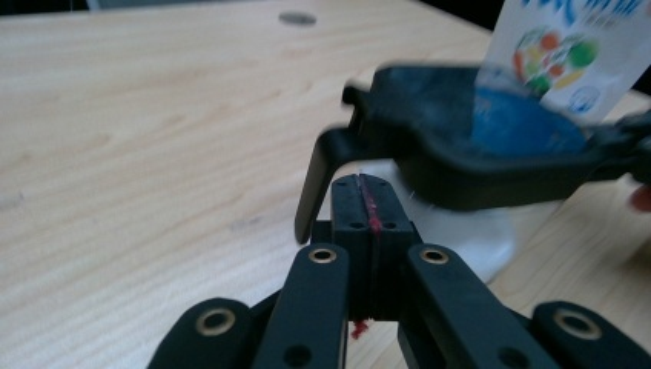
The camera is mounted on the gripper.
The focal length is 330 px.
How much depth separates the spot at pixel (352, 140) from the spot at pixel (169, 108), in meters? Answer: 0.147 m.
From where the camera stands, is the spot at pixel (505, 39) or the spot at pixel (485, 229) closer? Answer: The spot at pixel (485, 229).
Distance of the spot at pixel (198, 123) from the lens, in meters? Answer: 0.242 m.
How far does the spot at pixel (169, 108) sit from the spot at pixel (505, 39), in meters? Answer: 0.262 m.
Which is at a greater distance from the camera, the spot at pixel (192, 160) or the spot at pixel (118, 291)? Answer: The spot at pixel (192, 160).
